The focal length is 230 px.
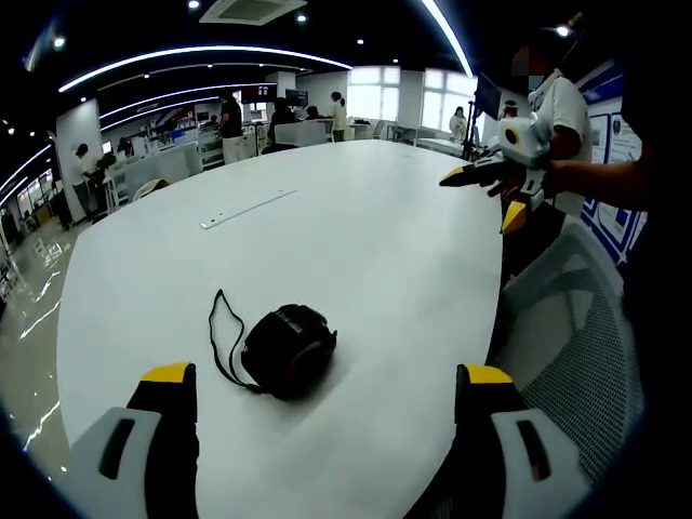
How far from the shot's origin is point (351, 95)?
5036 mm

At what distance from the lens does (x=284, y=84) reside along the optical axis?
16.123 feet

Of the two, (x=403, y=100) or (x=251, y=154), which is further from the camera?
(x=403, y=100)

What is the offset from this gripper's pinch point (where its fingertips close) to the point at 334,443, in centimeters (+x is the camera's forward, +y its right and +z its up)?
(4.8, -0.5, -10.8)

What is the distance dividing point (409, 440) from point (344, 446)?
63 millimetres

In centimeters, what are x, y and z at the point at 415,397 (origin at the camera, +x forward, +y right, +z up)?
(20.2, 8.4, -14.1)

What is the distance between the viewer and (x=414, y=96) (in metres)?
4.191

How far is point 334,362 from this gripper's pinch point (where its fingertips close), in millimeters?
131

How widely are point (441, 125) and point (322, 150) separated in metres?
4.724

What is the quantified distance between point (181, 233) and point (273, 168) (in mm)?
545

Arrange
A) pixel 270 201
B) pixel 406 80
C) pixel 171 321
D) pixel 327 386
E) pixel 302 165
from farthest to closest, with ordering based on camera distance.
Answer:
pixel 406 80
pixel 302 165
pixel 270 201
pixel 171 321
pixel 327 386

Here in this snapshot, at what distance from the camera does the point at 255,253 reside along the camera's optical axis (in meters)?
0.389

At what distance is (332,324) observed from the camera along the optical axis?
0.277 metres

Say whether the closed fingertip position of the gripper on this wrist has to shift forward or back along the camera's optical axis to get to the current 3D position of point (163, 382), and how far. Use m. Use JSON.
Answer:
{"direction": "back", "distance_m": 0.048}

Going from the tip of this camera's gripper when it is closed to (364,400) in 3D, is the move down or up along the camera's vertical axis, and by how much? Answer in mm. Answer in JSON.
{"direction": "down", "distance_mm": 80}

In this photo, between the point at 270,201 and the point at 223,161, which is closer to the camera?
the point at 270,201

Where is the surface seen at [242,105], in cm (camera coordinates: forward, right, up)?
(273.8, -147.1, 248.6)

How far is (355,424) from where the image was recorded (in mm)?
180

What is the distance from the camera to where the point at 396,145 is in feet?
5.449

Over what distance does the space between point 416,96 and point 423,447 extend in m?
6.080

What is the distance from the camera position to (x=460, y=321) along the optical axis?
0.284 m

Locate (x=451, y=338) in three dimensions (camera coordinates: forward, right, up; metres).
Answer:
(0.261, 0.150, -0.098)

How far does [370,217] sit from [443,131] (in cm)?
538.3

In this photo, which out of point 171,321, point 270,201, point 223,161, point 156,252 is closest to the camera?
point 171,321

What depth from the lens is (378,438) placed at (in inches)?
6.61

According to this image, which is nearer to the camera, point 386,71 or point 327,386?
point 327,386

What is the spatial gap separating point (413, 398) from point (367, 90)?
21.692ft
